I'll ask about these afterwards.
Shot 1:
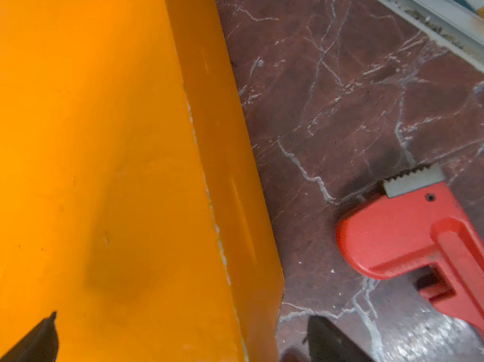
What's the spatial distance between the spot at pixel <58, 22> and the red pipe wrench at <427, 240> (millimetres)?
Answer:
205 millimeters.
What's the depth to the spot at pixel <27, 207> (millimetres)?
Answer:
106 millimeters.
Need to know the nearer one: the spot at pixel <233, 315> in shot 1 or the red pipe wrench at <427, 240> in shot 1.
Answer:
The spot at pixel <233, 315> in shot 1.
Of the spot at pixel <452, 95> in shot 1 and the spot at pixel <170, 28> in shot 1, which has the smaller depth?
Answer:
The spot at pixel <170, 28> in shot 1.
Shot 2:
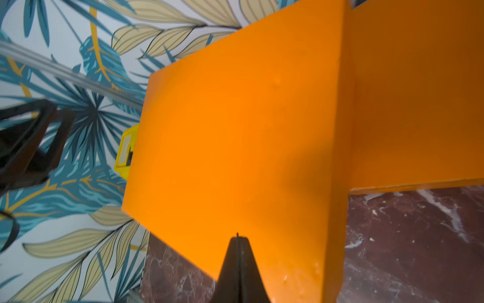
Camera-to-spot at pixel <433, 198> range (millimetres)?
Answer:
244 millimeters.
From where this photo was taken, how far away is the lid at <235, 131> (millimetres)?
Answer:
184 millimeters.
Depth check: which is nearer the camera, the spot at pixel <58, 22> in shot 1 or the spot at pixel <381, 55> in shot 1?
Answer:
The spot at pixel <58, 22> in shot 1.
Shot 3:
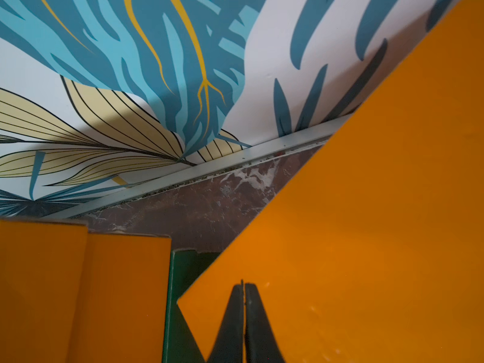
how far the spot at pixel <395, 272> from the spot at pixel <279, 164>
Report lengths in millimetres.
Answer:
195 millimeters.
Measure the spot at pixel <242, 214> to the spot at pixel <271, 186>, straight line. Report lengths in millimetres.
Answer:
58 millimeters.
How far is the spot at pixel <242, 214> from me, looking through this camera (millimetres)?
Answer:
305 millimeters.
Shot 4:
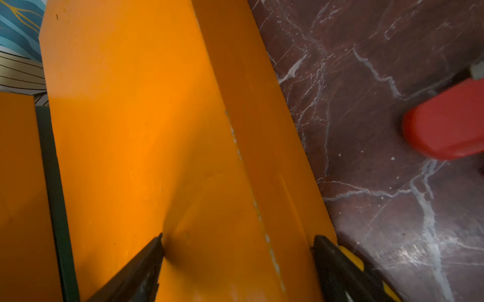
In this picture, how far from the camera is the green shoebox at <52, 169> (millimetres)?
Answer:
253 millimeters.
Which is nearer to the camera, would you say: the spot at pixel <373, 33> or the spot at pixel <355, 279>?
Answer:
The spot at pixel <355, 279>.
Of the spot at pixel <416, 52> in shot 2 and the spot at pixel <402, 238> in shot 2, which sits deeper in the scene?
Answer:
The spot at pixel <402, 238> in shot 2.
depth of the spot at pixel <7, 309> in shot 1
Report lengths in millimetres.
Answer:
110 millimeters.
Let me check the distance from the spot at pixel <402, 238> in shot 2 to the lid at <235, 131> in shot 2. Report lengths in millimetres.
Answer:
296 millimeters.
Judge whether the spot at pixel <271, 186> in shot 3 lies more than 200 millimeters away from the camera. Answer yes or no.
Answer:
Yes.
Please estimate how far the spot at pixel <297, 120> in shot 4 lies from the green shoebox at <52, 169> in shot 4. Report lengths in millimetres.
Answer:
350 millimeters.
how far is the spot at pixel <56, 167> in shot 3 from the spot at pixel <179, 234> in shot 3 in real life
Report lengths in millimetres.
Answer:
224 millimeters.
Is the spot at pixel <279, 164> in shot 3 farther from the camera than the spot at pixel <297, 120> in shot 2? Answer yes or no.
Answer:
Yes.
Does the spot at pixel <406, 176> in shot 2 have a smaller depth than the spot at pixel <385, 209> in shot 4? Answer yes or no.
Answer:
No.
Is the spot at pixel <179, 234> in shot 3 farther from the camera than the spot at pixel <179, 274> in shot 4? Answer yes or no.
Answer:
Yes.
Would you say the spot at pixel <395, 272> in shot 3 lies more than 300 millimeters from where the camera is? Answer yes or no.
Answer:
No.
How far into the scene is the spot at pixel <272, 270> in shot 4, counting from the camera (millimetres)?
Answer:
66 millimeters.
